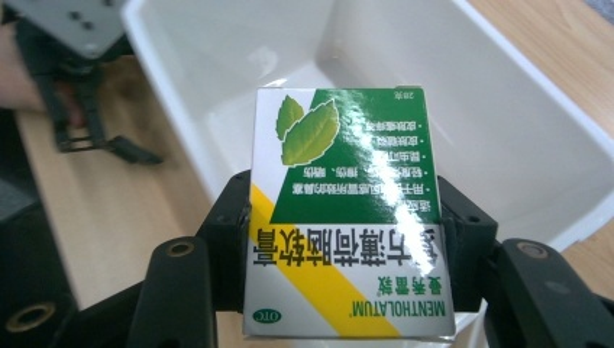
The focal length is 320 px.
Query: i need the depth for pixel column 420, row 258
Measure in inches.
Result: 2.8 inches
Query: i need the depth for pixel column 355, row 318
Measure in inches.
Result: 2.6 inches
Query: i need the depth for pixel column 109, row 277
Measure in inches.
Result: 9.8 inches
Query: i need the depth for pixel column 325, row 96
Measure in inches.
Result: 3.3 inches
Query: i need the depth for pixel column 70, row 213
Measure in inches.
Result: 10.4 inches
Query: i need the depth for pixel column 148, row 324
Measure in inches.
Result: 1.9 inches
